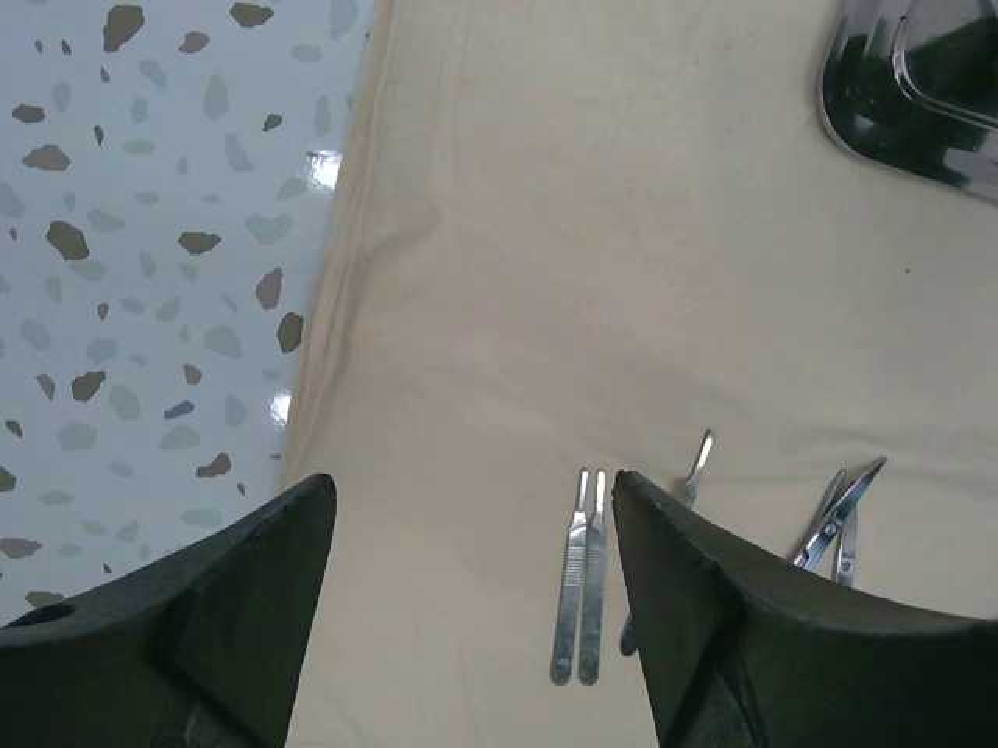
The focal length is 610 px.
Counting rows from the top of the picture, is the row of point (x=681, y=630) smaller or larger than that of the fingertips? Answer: larger
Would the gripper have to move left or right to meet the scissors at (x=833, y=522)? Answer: right
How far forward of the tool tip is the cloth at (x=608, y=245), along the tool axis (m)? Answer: approx. 0.167 m
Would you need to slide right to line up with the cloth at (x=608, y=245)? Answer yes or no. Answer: yes
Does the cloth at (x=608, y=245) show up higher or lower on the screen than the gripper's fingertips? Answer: higher
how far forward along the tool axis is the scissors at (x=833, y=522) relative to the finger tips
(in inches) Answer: approx. 3.1 in
